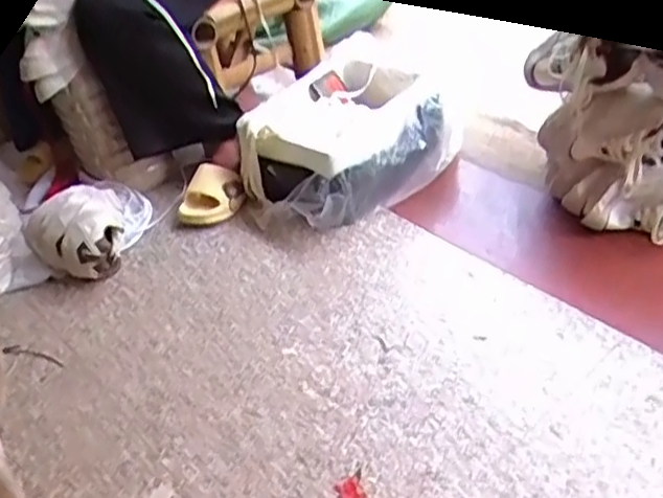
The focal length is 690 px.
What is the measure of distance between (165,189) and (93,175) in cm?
15.4

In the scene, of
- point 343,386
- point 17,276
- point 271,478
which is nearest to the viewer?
point 271,478

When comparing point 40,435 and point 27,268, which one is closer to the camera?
point 40,435

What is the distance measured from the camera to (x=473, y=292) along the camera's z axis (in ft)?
3.792

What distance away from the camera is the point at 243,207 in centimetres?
138.1

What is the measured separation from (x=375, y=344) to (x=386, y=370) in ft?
0.177

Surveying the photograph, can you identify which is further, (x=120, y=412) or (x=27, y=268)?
(x=27, y=268)

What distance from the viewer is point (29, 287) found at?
4.386ft

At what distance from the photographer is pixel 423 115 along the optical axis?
4.309 ft

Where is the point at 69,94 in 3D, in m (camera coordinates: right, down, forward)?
(-0.496, -0.292, 1.315)

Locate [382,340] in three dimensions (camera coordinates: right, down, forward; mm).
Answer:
(80, 144, 1090)

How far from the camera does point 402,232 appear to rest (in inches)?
50.73

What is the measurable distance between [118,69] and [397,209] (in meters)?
0.606

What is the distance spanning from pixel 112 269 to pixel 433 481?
2.397 feet

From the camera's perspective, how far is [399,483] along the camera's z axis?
89.4cm

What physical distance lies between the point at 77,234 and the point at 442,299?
649 mm

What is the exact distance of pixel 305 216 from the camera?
1.284m

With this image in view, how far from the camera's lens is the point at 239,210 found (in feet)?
4.517

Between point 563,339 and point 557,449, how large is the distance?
20.9cm

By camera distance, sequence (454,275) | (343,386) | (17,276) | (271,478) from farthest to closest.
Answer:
(17,276)
(454,275)
(343,386)
(271,478)

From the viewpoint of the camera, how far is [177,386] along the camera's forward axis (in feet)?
3.526

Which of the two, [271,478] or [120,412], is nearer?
[271,478]

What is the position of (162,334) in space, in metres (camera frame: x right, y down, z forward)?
(-0.286, 0.144, 1.175)
